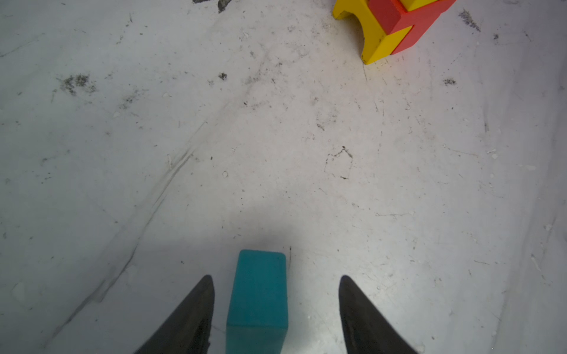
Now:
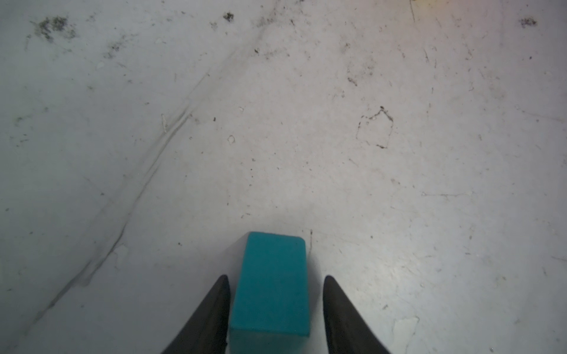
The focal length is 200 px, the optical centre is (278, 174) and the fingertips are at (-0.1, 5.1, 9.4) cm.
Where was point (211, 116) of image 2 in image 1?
[208, 155]
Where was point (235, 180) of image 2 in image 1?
[228, 207]
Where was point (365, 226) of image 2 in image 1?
[332, 242]
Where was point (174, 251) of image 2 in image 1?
[178, 268]
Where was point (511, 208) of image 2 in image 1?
[443, 224]
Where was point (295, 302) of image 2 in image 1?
[277, 303]
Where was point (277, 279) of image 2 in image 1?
[263, 286]
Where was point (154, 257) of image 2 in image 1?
[160, 274]
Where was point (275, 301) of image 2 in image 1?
[261, 302]
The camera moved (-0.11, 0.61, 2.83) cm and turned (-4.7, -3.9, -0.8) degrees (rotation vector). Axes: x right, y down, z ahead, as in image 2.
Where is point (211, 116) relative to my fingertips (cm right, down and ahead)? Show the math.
In image 1: (208, 155)
Lens distortion: small, but non-square pixels can throw off triangulation
Depth by eye ≈ 11.2 cm
Right of the camera ≈ -3.8 cm
Down from the camera ≈ -3.1 cm
Offset = (right, down, depth) - fingertips = (-3.8, -3.1, 11.2) - (-0.1, 5.1, 9.4) = (-3.7, -8.2, 1.8) cm
Between the fingers? no
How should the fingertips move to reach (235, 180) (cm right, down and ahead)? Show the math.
In image 1: (228, 207)
Lens distortion: small
With the camera's turn undone = (228, 207) rotated by (4.7, 3.9, 0.8) degrees = (242, 189)
Parallax in y = 189 - 180 = 9 px, too small to triangulate
Depth by eye ≈ 10.7 cm
Right of the camera = (x - centre x) · depth / focal length = (235 - 278) · 10.7 / 200 = -2.3 cm
Down from the camera = (y - centre y) · depth / focal length = (180 - 174) · 10.7 / 200 = 0.3 cm
Offset = (right, down, depth) - fingertips = (-2.3, 0.3, 10.7) - (-0.1, 5.1, 9.4) = (-2.2, -4.8, 1.3) cm
Between the fingers? no
